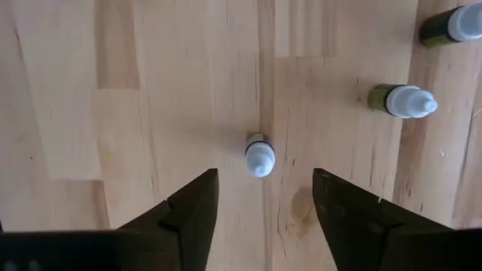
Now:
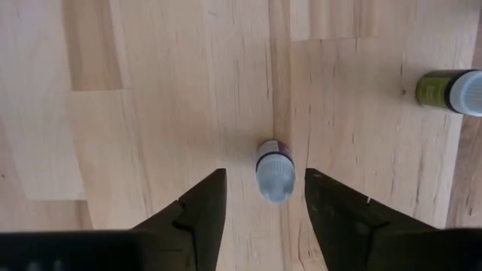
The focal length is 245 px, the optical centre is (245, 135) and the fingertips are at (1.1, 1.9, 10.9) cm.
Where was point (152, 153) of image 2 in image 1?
[161, 142]
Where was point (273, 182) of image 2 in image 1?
[257, 164]
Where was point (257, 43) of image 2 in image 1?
[249, 57]
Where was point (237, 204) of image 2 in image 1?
[229, 184]
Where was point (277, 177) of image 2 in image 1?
[261, 160]
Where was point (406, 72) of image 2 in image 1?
[361, 84]
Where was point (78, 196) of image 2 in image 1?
[96, 177]
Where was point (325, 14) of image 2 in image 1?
[301, 38]
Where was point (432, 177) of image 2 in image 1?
[381, 166]
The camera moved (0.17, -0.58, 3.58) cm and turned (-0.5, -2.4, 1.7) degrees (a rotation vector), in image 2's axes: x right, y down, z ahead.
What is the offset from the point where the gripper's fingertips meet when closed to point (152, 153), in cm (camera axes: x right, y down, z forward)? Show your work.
Match in image 1: (161, 142)
Lens distortion: small
With the camera's turn undone = (161, 142) rotated by (0.5, 2.4, -1.7) degrees = (173, 142)
Disparity in x = 173 - 152 = 21 px
Pixels from centre = 173 - 245 = -72 px
Depth = (focal length * move right - pixels from centre * move ahead) / disparity = (245 * 0.17 - (-72) * 3.58) / 21 = (41.65 - (-257.76)) / 21 = 299.41 / 21 = 14.3 cm
Right of the camera = (x - centre x) * depth / focal length = (152 - 245) * 14.3 / 245 = -5.4 cm
Down from the camera = (y - centre y) * depth / focal length = (153 - 135) * 14.3 / 245 = 1.1 cm
Offset = (right, down, depth) - fingertips = (-5.4, 1.1, 14.3) - (1.1, 1.9, 10.9) = (-6.5, -0.8, 3.4) cm
Would the fingertips close on that exact spot? no
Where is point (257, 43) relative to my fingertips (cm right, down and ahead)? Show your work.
Match in image 1: (249, 57)
Lens distortion: small
With the camera's turn undone = (249, 57) rotated by (0.5, 2.4, -1.7) degrees = (257, 54)
Disparity in y = 54 - 43 = 11 px
Pixels from centre = 54 - 135 = -81 px
Depth = (focal length * move down - pixels from centre * move ahead) / disparity = (245 * (-0.58) - (-81) * 3.58) / 11 = (-142.1 - (-289.98)) / 11 = 147.88 / 11 = 13.4 cm
Right of the camera = (x - centre x) * depth / focal length = (257 - 245) * 13.4 / 245 = 0.7 cm
Down from the camera = (y - centre y) * depth / focal length = (43 - 135) * 13.4 / 245 = -5.0 cm
Offset = (right, down, depth) - fingertips = (0.7, -5.0, 13.4) - (1.1, 1.9, 10.9) = (-0.4, -6.9, 2.5) cm
Would the fingertips close on that exact spot? no
